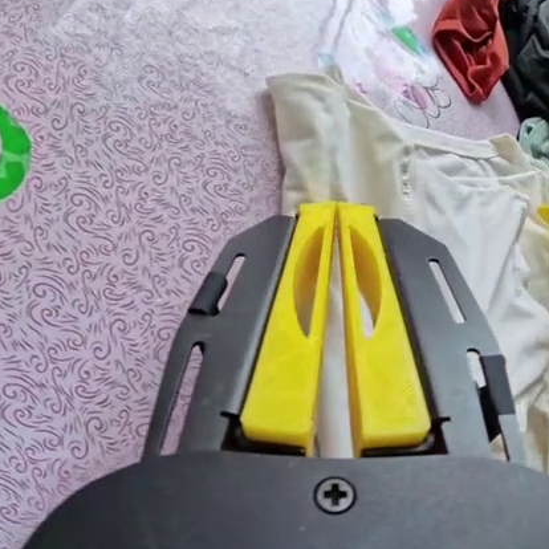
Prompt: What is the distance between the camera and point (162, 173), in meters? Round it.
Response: 0.25m

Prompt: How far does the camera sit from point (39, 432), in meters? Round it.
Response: 0.19m

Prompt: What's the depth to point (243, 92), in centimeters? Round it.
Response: 29cm

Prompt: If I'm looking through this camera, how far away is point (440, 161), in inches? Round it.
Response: 15in

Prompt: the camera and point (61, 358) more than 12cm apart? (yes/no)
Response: Yes

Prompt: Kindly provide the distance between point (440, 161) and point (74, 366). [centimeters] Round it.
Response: 40cm

